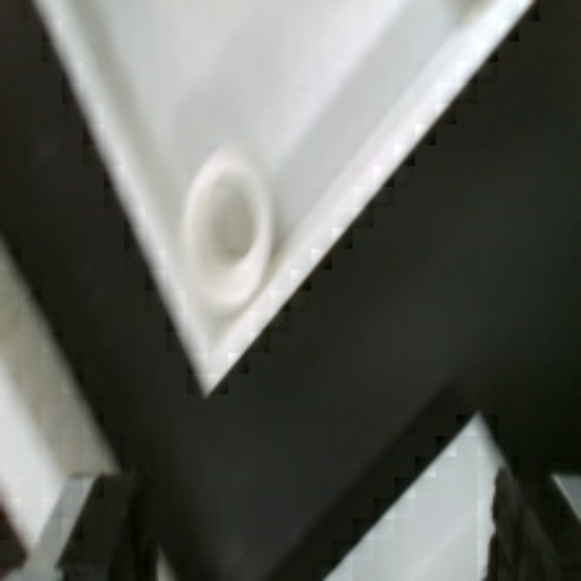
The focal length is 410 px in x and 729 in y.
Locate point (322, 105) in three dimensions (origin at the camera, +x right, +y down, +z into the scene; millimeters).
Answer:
(12, -42, 170)

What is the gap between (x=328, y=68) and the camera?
16.7cm

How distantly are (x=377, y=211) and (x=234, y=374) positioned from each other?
0.08 meters

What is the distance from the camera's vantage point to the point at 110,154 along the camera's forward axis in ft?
0.47

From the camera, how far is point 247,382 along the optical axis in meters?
0.19

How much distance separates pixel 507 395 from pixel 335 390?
0.08m

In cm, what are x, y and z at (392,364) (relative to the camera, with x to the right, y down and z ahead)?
(4.7, 2.1, 19.4)

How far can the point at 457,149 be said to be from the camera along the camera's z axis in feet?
0.59

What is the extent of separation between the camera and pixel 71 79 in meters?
0.17

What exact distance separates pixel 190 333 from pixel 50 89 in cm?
8.3

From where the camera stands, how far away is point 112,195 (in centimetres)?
17.6

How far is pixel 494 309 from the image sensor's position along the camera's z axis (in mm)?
192

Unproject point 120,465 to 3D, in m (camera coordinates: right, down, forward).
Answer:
(-0.083, 0.048, 0.196)

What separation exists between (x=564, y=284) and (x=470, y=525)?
0.258 ft

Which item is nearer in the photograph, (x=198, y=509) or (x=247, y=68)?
(x=247, y=68)

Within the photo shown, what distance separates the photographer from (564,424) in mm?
205

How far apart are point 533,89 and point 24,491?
9.18 inches

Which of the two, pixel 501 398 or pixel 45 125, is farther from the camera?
pixel 501 398

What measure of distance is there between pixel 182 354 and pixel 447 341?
0.12 m

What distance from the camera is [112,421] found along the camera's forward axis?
193 millimetres
